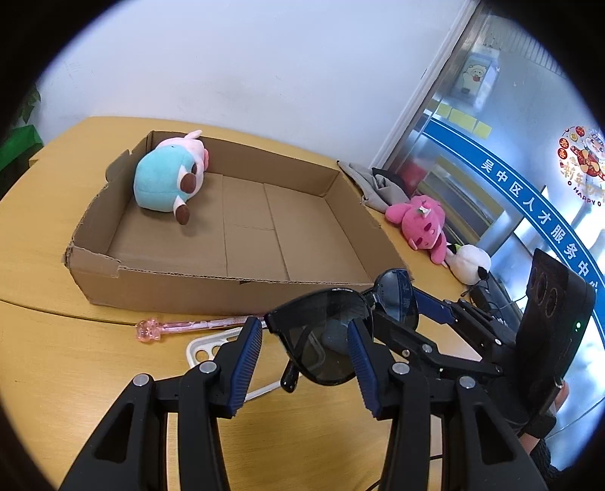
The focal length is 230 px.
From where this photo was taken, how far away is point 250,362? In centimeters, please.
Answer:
9.2 centimeters
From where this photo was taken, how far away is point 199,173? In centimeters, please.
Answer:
29.6 centimeters
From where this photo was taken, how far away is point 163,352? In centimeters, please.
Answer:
17.8 centimeters
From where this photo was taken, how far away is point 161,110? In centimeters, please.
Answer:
57.7 centimeters
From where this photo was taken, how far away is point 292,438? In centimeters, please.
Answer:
16.5 centimeters
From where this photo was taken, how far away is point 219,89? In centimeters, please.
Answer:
60.6 centimeters
